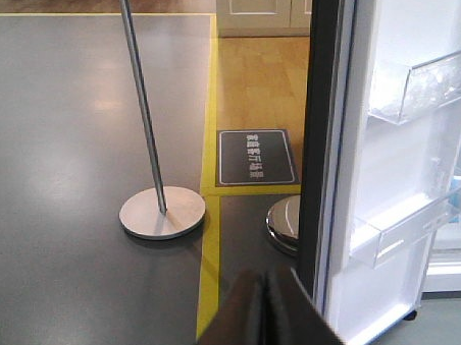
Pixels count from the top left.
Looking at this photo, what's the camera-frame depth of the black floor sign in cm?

199.3 centimeters.

